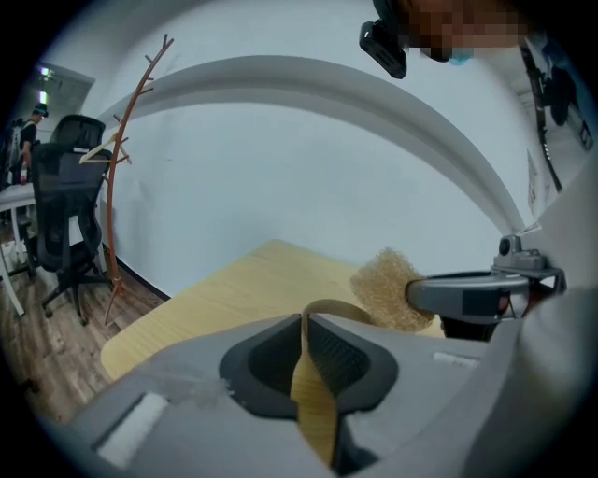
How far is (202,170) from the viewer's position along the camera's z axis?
54.8 cm

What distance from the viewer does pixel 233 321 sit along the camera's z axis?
16.5 cm

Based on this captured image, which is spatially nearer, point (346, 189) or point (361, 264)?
point (346, 189)

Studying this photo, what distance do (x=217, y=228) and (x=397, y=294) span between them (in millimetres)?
701

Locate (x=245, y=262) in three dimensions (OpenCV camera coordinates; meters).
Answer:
(-0.134, 0.054, 0.322)

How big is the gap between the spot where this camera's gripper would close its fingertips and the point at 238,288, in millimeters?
174

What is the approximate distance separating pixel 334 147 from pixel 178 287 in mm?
1158

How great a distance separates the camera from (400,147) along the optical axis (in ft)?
1.566

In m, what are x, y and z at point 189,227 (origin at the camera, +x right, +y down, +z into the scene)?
(-0.578, -0.068, 0.615)

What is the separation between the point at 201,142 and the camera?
516 millimetres

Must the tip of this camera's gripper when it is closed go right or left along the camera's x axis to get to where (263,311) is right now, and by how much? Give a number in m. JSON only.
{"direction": "left", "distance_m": 0.067}

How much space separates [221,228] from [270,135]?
46.2 cm

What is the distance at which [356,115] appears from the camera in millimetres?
460

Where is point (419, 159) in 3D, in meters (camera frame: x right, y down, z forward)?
(0.538, -0.373, 0.480)

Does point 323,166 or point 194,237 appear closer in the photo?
point 323,166

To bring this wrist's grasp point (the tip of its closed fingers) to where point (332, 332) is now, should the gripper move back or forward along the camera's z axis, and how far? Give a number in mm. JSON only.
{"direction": "back", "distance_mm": 35}

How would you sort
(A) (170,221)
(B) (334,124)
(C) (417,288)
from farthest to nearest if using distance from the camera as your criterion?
(A) (170,221) > (B) (334,124) > (C) (417,288)

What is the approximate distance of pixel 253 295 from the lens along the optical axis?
22.8 cm

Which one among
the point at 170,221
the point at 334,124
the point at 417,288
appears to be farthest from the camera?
the point at 170,221

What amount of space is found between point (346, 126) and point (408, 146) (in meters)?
0.301

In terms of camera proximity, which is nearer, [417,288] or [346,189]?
[417,288]

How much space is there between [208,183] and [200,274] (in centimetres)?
48.8

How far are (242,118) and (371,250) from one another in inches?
32.75

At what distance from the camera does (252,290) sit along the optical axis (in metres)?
0.239

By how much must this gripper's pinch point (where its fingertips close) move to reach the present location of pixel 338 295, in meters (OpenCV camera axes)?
(0.079, 0.075, 0.201)

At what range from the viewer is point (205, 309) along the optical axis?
0.534 feet

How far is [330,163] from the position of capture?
51.9 cm
